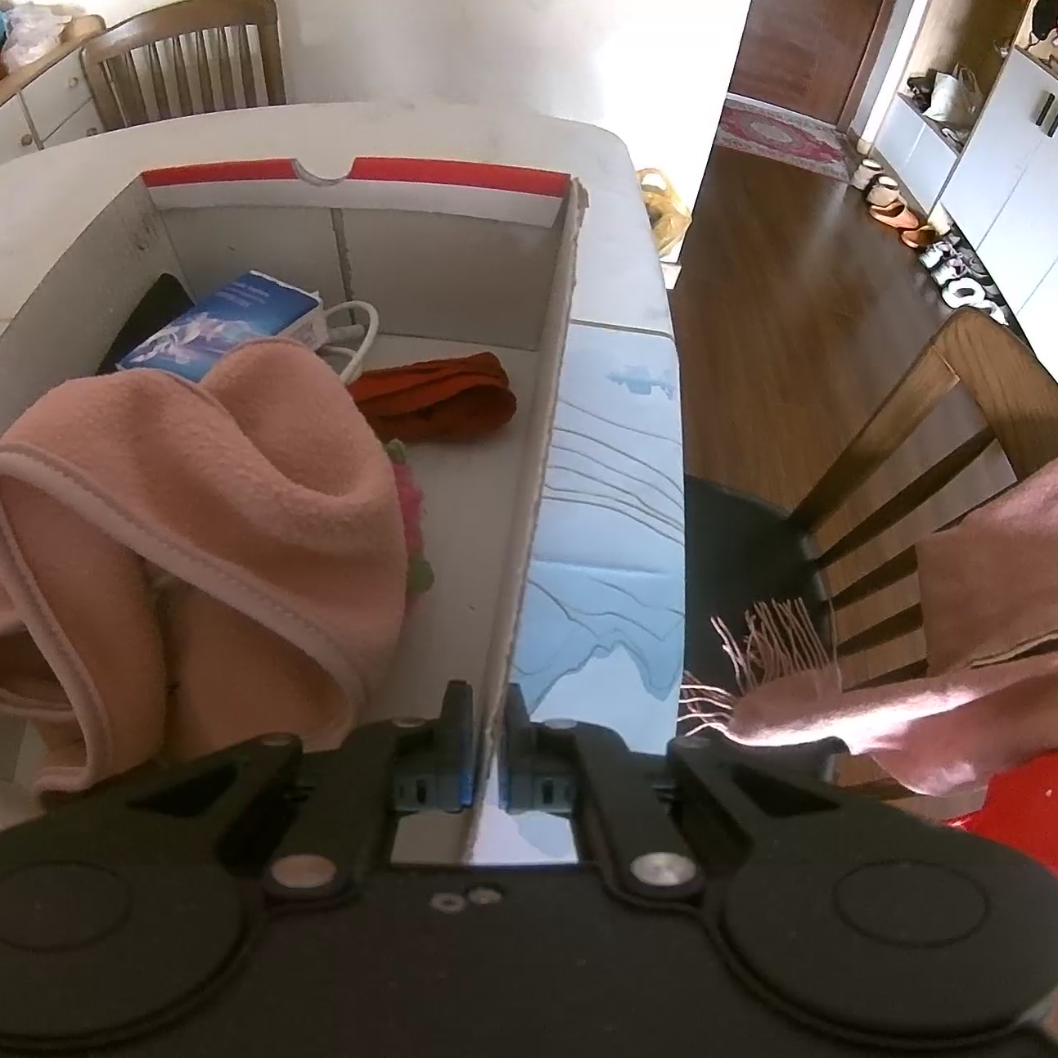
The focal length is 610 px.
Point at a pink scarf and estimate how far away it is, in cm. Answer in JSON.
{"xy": [991, 633], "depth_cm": 33.1}
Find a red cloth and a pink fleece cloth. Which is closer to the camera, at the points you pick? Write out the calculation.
Red cloth: pixel (443, 396), depth ≈ 24.8 cm
Pink fleece cloth: pixel (197, 519), depth ≈ 13.2 cm
Compare the depths: 13.2 < 24.8
Closer to the camera: pink fleece cloth
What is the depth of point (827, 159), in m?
1.822
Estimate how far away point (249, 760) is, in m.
0.076
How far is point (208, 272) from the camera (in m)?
0.271
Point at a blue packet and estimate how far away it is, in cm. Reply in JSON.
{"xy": [222, 322], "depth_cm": 21.0}
